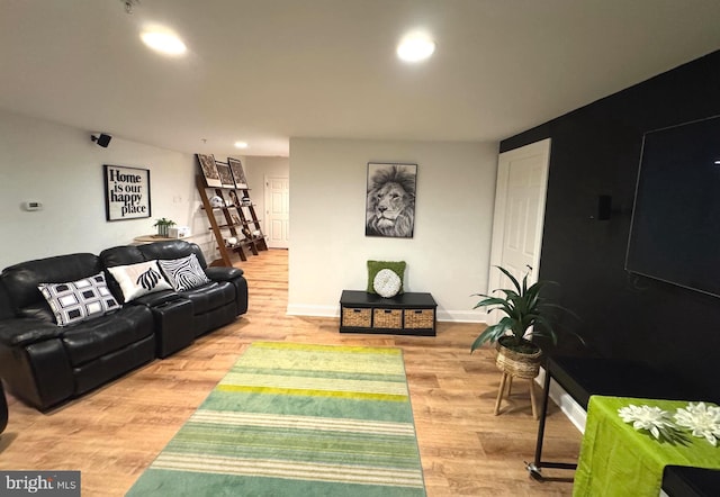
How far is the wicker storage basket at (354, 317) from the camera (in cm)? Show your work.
Edge pixels: (341, 317), (371, 318)
Physical span ≈ 34.1 cm
Apparent span = √((371 − 341)² + (318 − 317)²) = 30 px
Focal length ≈ 330 px
Distance from the camera = focal length × physical span ÷ apparent span = 330 × 34.1 ÷ 30 = 375.1 cm
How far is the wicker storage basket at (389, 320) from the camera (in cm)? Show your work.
Edge pixels: (372, 319), (402, 319)
Physical span ≈ 33.4 cm
Apparent span = 402 − 372 = 30 px
Distance from the camera = focal length × physical span ÷ apparent span = 330 × 33.4 ÷ 30 = 367.4 cm
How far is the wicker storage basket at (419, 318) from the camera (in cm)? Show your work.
Edge pixels: (403, 319), (435, 319)
Physical span ≈ 35.2 cm
Apparent span = 435 − 403 = 32 px
Distance from the camera = focal length × physical span ÷ apparent span = 330 × 35.2 ÷ 32 = 363.0 cm
